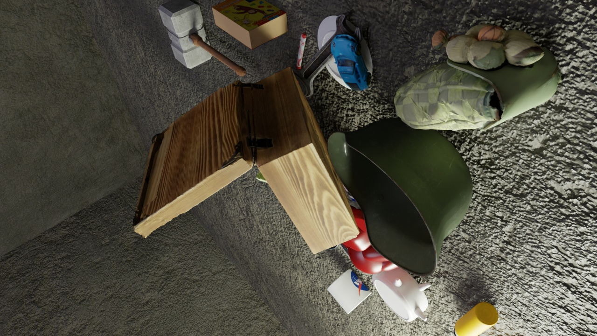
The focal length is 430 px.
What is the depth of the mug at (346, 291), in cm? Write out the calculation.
Edge pixels: (337, 278), (359, 304)
True size parallel to the image plane ≈ 10.0 cm
Size in pixels = sqrt((359 - 337)^2 + (304 - 278)^2) = 34 px
Distance from the camera = focal length * true size / size in pixels = 430 * 10.0 / 34 = 126.5 cm
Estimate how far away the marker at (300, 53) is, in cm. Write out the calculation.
Edge pixels: (304, 32), (297, 69)
True size parallel to the image plane ≈ 7.5 cm
Size in pixels = sqrt((304 - 297)^2 + (69 - 32)^2) = 38 px
Distance from the camera = focal length * true size / size in pixels = 430 * 7.5 / 38 = 84.9 cm
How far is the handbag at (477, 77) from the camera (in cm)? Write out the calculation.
Edge pixels: (400, 87), (561, 80)
True size parallel to the image plane ≈ 18.8 cm
Size in pixels = sqrt((561 - 400)^2 + (87 - 80)^2) = 161 px
Distance from the camera = focal length * true size / size in pixels = 430 * 18.8 / 161 = 50.2 cm
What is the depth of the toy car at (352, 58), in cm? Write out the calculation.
Edge pixels: (340, 34), (360, 90)
True size parallel to the image plane ≈ 9.6 cm
Size in pixels = sqrt((360 - 340)^2 + (90 - 34)^2) = 59 px
Distance from the camera = focal length * true size / size in pixels = 430 * 9.6 / 59 = 70.0 cm
